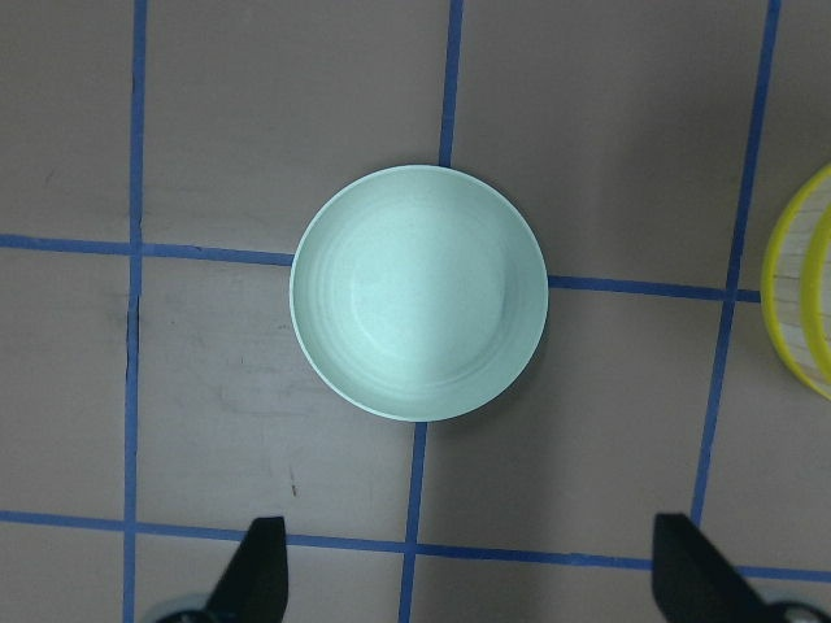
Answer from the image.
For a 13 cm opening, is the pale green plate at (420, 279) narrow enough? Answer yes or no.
no
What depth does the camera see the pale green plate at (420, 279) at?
48.5 cm
